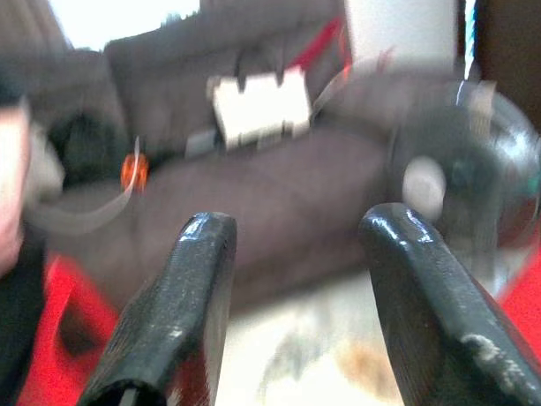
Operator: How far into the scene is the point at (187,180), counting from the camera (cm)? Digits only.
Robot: 93
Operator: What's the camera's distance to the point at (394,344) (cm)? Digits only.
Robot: 8
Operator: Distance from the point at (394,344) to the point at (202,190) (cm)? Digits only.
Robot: 84
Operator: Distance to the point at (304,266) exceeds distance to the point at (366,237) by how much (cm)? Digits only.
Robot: 87
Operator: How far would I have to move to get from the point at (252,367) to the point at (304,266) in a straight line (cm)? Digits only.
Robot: 29
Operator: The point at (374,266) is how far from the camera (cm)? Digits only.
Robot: 10
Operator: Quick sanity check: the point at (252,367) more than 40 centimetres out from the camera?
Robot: yes
